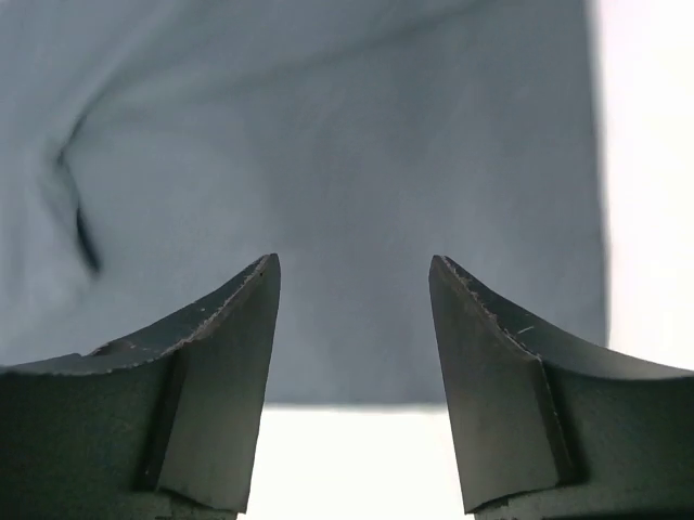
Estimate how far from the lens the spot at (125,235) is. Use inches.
13.8

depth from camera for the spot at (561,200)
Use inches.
10.1

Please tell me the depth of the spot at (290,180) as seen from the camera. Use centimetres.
30.2

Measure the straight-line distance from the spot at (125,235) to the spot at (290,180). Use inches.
6.3

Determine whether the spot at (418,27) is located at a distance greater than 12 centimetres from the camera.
Yes.

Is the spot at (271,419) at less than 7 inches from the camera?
No.

